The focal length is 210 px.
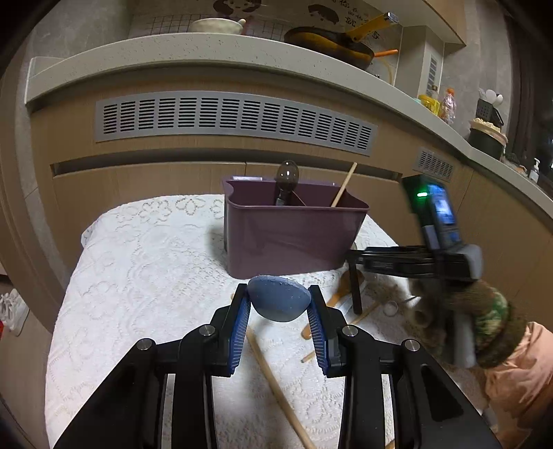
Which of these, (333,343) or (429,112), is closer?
(333,343)

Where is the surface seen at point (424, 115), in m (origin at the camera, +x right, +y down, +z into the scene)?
(0.390, -0.313, 0.397)

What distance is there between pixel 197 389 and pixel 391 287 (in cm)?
32.7

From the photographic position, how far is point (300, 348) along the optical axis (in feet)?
0.655

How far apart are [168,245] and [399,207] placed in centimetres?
63.6

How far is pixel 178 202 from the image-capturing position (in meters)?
0.367

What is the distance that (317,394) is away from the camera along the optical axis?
6.17 inches

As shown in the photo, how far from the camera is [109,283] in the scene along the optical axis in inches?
8.10

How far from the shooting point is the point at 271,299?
10.3 cm

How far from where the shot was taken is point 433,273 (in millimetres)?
147

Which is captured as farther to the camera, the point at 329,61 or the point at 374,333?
the point at 329,61

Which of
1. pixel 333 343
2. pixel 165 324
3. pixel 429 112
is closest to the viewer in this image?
pixel 333 343

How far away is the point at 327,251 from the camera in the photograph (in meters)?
0.288

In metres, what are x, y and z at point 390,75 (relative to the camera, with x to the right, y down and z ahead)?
(0.579, -0.816, 0.749)

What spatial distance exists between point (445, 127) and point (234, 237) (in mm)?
683

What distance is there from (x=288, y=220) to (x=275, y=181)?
78 millimetres

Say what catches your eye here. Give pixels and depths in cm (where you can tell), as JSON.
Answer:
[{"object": "vent grille", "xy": [235, 117], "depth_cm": 33.0}, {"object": "purple bin", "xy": [294, 235], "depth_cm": 25.0}, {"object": "blue spoon", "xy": [278, 298], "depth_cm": 10.3}, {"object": "metal spoon", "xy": [286, 176], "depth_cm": 28.4}, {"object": "chopstick", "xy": [342, 186]}, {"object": "small white spoon", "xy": [392, 307], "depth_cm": 25.7}]

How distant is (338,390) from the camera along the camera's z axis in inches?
6.36
